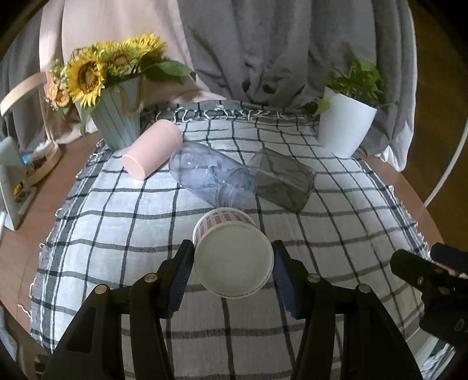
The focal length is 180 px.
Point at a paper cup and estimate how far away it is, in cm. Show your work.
Location: (234, 260)
Endpoints: (194, 255), (272, 250)
Apparent span = sqrt((272 - 194)**2 + (255 - 250)**2) = 78 px
True span ~ 4.4 cm
Distance = focal length * true span / apparent span = 180 * 4.4 / 78 = 10.2 cm
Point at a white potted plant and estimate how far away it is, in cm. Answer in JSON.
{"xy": [347, 110], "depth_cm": 29.1}
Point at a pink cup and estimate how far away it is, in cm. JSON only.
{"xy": [153, 148], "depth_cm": 27.1}
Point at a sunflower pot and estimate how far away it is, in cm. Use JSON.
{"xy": [116, 114], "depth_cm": 29.0}
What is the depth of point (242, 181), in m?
0.211
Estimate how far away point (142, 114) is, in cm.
42.6
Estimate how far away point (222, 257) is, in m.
0.095
